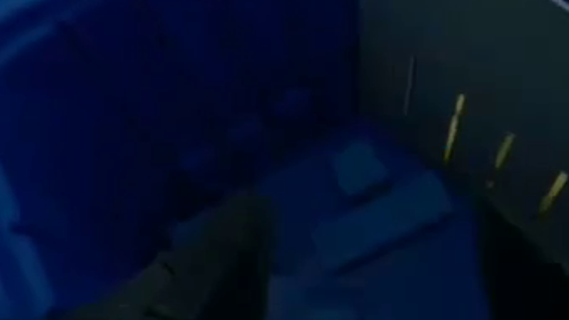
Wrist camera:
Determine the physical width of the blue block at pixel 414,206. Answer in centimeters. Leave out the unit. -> 2.7
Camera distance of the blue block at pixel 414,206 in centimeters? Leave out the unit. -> 33.8
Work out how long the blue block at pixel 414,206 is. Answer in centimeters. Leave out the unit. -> 8.9
